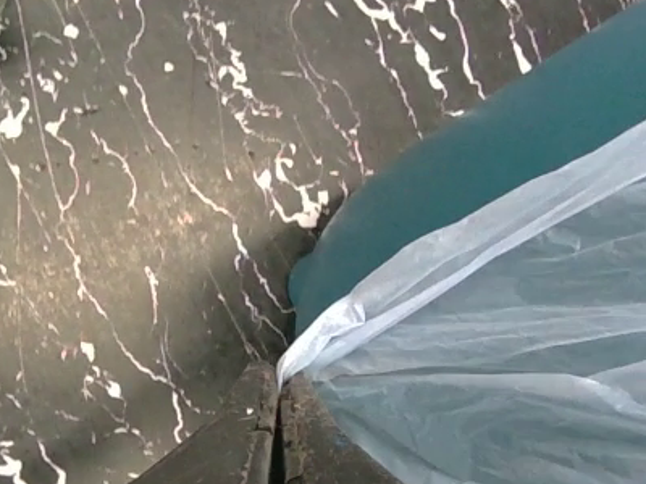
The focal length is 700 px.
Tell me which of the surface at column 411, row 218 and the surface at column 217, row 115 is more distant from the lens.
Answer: the surface at column 217, row 115
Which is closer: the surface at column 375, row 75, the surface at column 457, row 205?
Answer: the surface at column 457, row 205
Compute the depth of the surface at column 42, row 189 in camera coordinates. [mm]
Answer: 321 millimeters
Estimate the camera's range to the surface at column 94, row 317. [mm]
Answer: 322 millimeters
